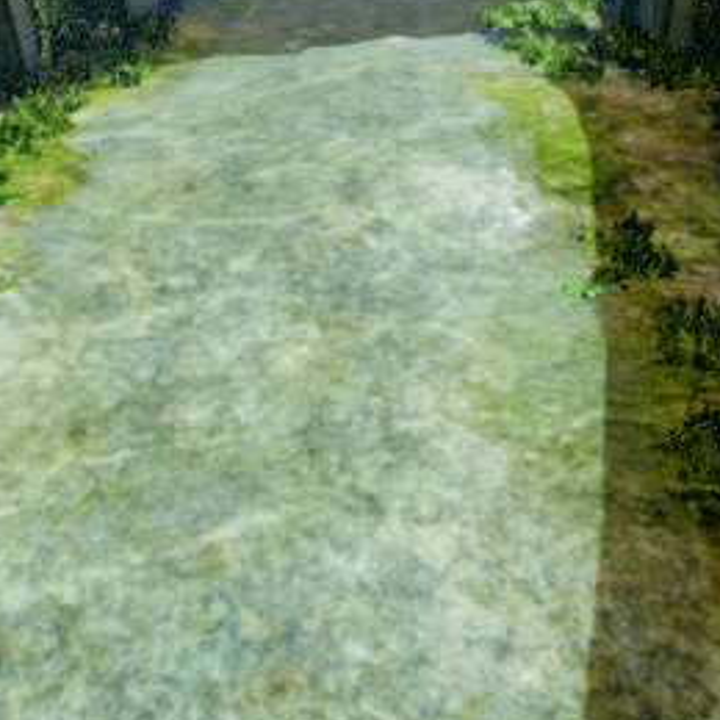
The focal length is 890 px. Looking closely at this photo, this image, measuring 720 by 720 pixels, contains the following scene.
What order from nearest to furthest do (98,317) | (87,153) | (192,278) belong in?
(98,317), (192,278), (87,153)

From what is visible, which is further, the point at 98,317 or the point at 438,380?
the point at 98,317

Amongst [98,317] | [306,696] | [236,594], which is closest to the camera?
[306,696]

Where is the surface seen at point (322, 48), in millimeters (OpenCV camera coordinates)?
(-719, -6019, 16247)

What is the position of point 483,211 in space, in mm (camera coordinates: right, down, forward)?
(1507, -1860, 10793)

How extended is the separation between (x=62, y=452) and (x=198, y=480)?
4.01ft

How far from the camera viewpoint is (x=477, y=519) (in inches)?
286

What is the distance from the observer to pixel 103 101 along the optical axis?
14596 millimetres

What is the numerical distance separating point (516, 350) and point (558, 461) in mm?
1475

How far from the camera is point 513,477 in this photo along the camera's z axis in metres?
7.61

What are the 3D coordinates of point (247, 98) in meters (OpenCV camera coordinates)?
(-1.83, -4.26, 13.78)

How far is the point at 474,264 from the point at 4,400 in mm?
5131

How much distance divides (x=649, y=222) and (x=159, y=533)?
6.57 meters

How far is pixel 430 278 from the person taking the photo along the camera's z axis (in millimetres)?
9925

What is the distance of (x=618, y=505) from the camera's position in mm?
7380

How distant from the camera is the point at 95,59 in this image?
1642 cm

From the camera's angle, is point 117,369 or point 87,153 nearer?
point 117,369

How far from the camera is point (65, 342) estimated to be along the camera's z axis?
8786 mm

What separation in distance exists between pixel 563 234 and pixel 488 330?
2154 mm

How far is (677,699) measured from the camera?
628cm

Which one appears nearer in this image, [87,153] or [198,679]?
[198,679]

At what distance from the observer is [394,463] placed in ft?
25.4

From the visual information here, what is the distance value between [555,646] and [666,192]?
6782mm
